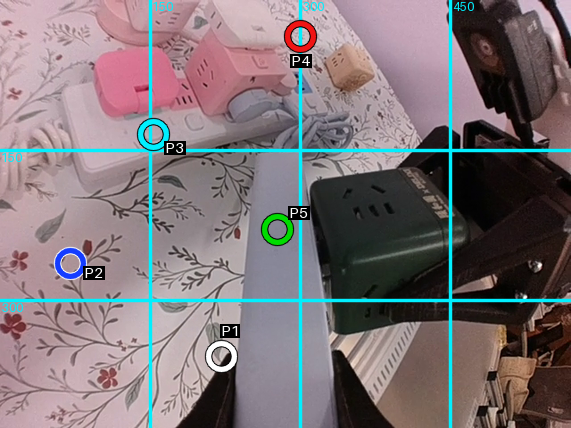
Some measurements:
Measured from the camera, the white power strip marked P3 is 21.7 centimetres away.
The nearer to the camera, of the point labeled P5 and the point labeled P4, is the point labeled P5.
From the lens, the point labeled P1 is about 22.8 centimetres away.
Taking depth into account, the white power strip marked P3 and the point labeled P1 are 18.7 centimetres apart.
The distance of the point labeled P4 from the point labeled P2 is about 47.3 centimetres.
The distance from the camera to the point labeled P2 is 17.9 centimetres.
